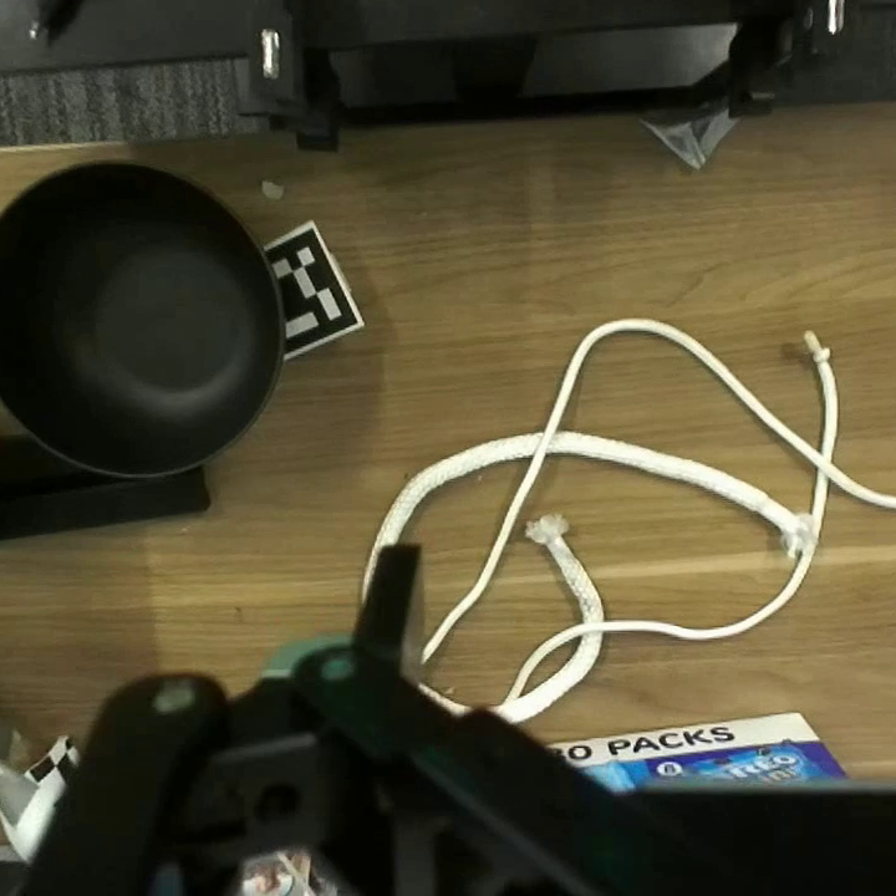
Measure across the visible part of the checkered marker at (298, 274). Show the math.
Actual span ≈ 6.5 cm
Edges: (282, 236), (326, 341)
Apparent span = sqrt((326 - 282)^2 + (341 - 236)^2) = 114 px
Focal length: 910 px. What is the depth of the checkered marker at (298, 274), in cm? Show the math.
Distance = focal length * actual span / apparent span = 910 * 6.5 / 114 = 51.9 cm
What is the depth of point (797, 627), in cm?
62.6
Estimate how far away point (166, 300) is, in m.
0.557
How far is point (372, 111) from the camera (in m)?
0.536
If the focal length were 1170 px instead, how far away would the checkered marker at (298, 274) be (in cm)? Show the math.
Distance = focal length * actual span / apparent span = 1170 * 6.5 / 114 = 66.7 cm
